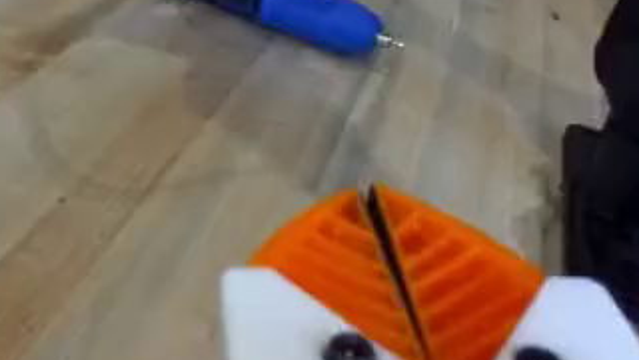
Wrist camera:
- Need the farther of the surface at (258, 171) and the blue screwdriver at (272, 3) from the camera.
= blue screwdriver at (272, 3)
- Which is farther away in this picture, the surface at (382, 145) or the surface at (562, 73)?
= surface at (562, 73)
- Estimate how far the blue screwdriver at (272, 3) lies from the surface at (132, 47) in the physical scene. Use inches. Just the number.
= 5.0
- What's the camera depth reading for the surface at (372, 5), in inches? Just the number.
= 29.2
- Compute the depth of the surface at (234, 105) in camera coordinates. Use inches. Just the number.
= 21.2
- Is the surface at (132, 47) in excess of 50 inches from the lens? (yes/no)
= no
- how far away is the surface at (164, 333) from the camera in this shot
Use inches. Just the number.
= 13.9
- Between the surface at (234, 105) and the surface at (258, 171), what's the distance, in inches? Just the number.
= 3.2
